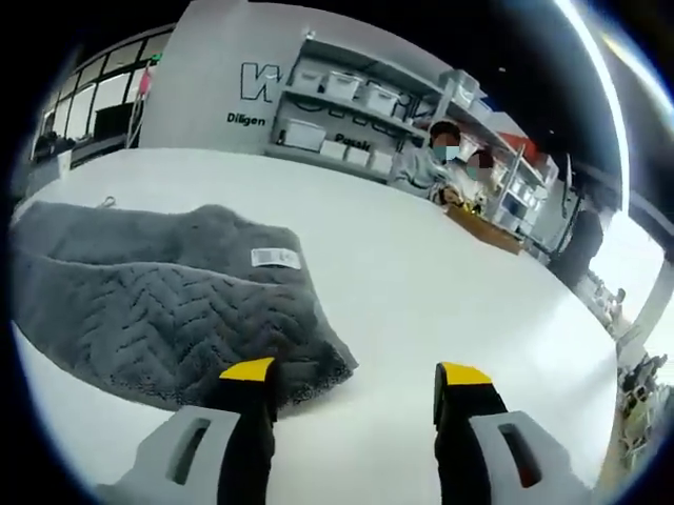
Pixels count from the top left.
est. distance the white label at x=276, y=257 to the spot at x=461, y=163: 1.78 m.
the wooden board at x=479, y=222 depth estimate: 0.74 m.
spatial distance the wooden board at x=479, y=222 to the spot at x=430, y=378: 0.77 m.
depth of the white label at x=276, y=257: 0.22 m.
